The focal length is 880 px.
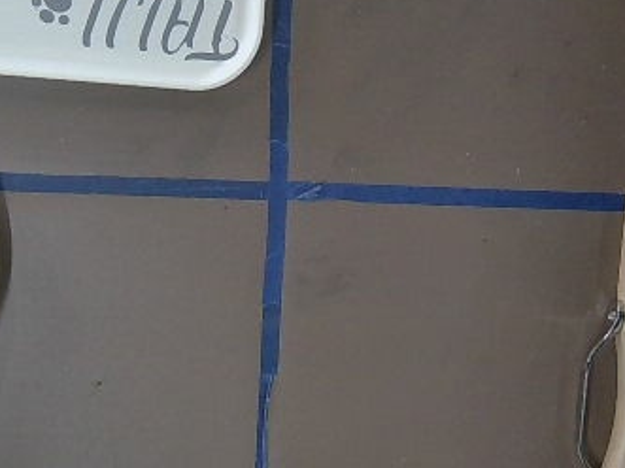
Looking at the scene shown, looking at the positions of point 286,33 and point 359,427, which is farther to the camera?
point 359,427

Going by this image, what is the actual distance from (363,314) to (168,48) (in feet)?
0.579

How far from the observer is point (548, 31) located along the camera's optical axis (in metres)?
0.466

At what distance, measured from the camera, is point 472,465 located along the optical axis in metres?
0.498

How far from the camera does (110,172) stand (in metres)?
0.465

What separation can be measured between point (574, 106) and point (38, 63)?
0.929ft

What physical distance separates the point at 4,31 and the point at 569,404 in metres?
0.365

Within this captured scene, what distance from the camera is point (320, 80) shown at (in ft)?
1.521

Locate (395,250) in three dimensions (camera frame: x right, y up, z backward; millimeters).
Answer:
(45, -9, -478)

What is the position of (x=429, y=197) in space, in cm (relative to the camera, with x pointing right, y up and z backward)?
(6.3, 2.0, -47.5)

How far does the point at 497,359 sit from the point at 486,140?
12.1cm

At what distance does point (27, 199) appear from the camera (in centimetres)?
46.5

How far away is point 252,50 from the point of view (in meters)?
0.446

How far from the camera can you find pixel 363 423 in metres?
0.491

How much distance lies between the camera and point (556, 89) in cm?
47.0

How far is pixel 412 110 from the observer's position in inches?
18.43

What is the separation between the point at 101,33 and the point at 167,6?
37mm

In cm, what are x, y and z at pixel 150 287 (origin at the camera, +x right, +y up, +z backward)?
(-8.8, -2.9, -47.5)

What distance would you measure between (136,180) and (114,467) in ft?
0.528
